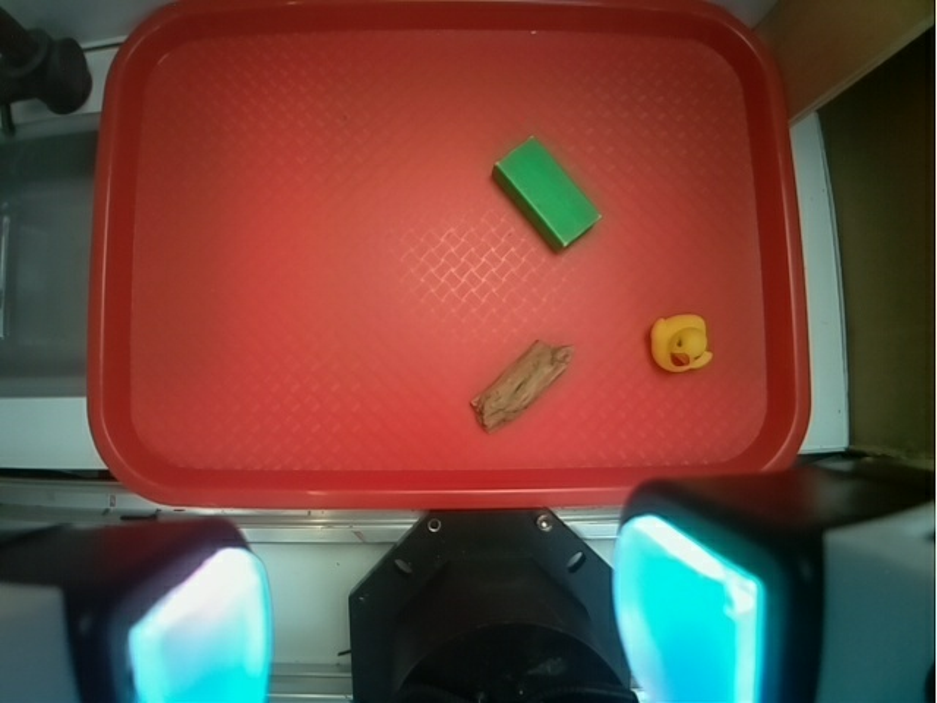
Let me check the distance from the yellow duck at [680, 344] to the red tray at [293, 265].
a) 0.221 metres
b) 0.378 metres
a
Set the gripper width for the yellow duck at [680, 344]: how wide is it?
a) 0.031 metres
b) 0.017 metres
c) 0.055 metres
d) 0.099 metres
a
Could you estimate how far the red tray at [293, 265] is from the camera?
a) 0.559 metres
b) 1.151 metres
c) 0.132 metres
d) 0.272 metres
d
